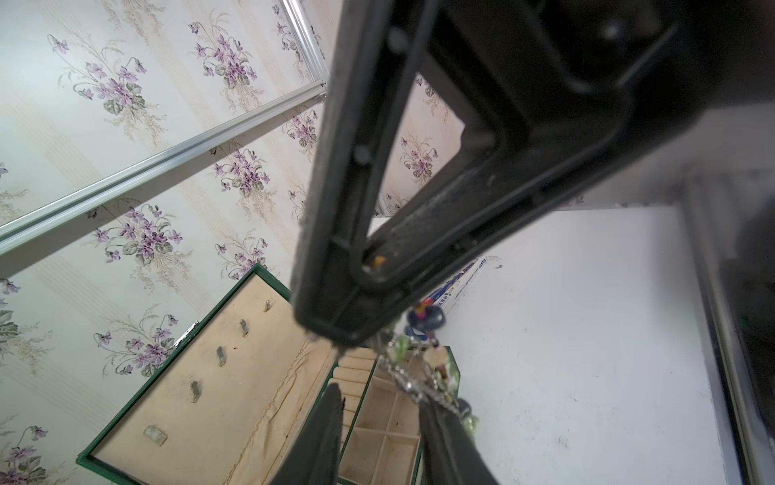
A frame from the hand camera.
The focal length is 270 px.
- Fingers up or down in cam image for the box near (208, 425): down
- L/R of the box near (208, 425) w.r.t. gripper: left
- TCP approach offset of the box near (208, 425) (inches): 4.7
